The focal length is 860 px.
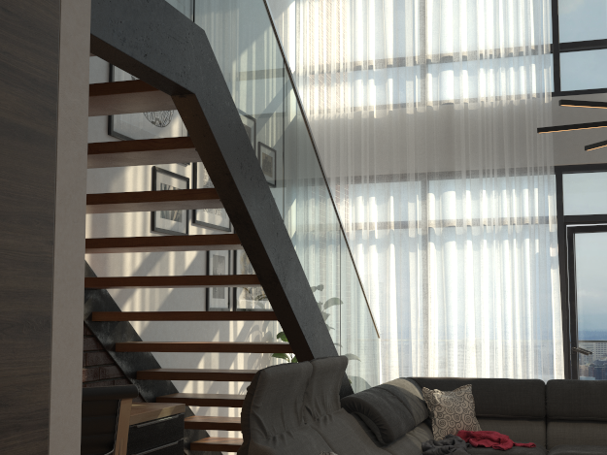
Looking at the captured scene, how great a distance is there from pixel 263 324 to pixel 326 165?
5.35ft

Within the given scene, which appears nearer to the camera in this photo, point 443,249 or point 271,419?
point 271,419

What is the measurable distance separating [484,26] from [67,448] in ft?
21.0

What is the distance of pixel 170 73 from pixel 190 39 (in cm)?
23

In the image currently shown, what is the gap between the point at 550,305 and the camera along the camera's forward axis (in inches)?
288

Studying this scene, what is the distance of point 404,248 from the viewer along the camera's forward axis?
7715mm

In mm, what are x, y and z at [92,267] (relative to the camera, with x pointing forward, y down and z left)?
(4712, 217, 1149)

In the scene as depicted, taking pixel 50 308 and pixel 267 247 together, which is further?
pixel 267 247

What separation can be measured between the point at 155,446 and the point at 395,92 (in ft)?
15.0

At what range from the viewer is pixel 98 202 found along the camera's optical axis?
3861 millimetres

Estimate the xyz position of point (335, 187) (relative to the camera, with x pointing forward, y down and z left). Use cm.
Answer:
(785, -36, -29)

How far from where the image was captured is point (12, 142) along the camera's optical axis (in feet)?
6.18

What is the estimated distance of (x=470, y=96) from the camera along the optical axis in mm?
7550

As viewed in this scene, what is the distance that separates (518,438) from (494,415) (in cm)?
21

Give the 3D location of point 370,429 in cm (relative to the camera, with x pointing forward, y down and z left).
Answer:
(457, 107, -36)

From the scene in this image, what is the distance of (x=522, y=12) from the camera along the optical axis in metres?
7.53

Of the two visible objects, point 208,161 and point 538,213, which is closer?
point 208,161

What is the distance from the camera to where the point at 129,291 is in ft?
16.7

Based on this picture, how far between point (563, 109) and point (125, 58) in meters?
5.54

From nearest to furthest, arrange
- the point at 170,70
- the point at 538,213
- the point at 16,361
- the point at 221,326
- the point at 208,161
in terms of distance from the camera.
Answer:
the point at 16,361 → the point at 170,70 → the point at 208,161 → the point at 221,326 → the point at 538,213

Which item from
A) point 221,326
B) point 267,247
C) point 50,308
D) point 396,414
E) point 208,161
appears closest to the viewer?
point 50,308

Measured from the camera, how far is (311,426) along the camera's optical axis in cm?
395

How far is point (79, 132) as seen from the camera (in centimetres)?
214
